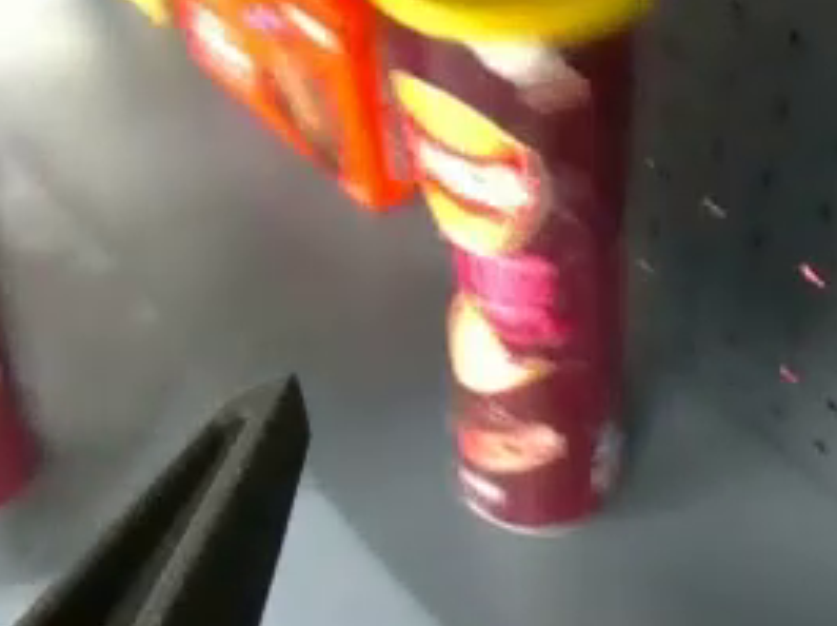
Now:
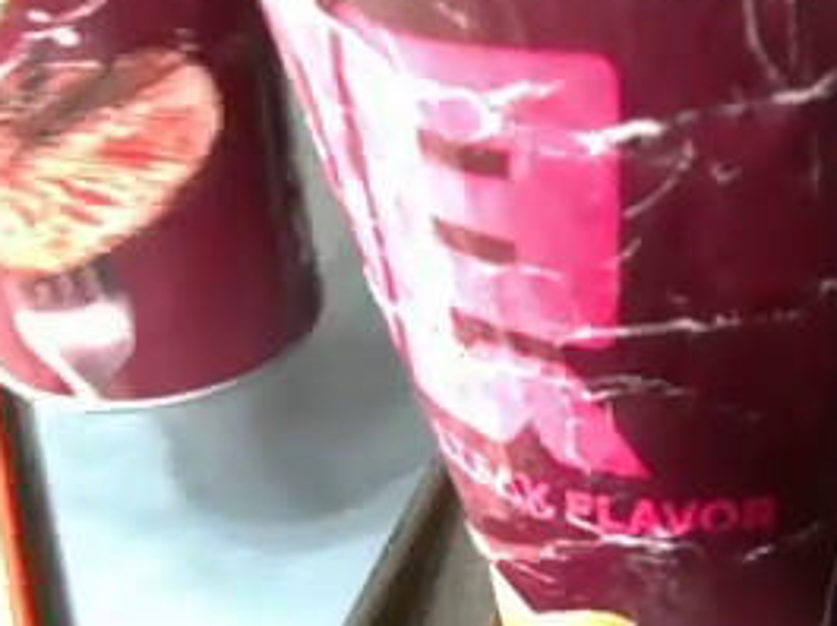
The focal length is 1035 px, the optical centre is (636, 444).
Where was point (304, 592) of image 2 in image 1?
hidden
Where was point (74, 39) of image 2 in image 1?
out of view
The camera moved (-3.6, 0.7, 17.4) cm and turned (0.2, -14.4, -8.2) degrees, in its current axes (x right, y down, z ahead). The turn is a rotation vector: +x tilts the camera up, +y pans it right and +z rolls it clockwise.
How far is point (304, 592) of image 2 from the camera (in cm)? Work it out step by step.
Match in image 1: hidden, so can't triangulate
Depth ≈ 22.6 cm
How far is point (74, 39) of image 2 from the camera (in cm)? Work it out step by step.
Match in image 1: out of view, so can't triangulate
Depth ≈ 14.9 cm
